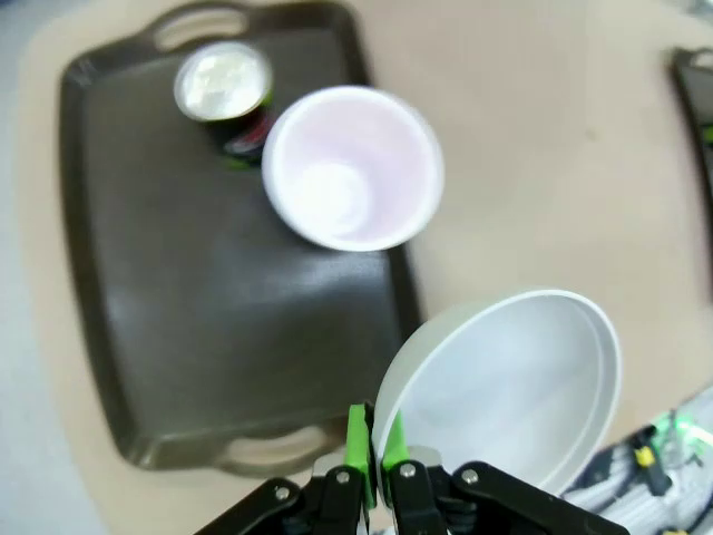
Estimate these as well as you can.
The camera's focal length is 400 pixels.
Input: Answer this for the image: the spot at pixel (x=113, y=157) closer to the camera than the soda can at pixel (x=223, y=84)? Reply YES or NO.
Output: NO.
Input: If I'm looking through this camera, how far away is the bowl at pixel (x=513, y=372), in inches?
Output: About 6 in from the camera.
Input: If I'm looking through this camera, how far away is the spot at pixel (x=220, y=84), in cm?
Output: Estimated at 18 cm.
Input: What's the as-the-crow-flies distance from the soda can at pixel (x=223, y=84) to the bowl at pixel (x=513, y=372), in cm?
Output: They're about 20 cm apart.
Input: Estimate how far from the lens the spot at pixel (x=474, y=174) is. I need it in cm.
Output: About 35 cm.
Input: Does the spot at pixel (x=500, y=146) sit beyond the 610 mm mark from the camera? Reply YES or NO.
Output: NO.
